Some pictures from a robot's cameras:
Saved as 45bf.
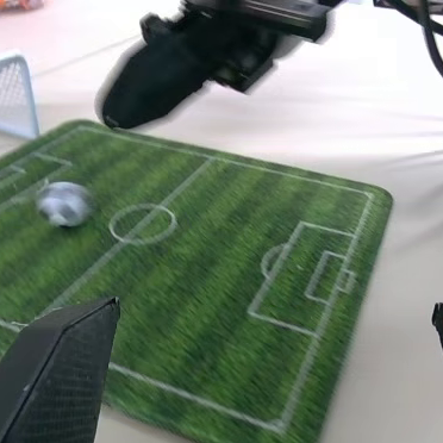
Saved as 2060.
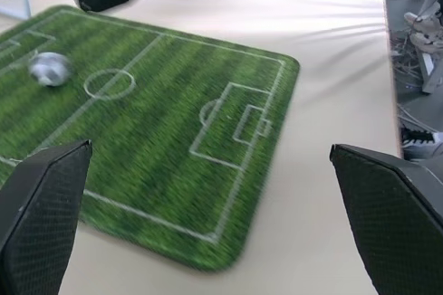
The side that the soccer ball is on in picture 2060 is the left.
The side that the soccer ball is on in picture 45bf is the left.
